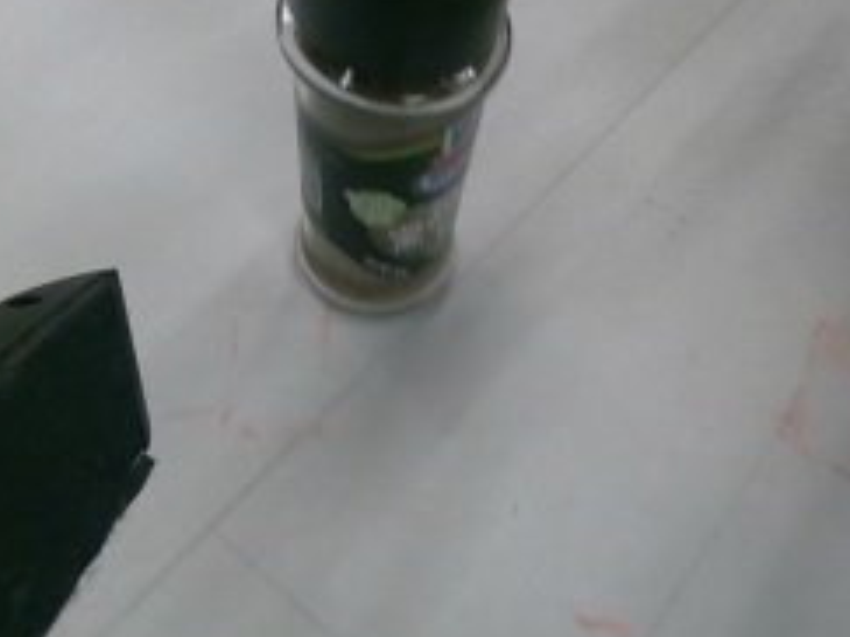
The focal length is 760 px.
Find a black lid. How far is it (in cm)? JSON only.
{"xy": [400, 12], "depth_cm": 11.3}
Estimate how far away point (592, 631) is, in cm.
17.2
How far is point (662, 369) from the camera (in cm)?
20.5
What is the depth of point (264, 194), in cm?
20.8
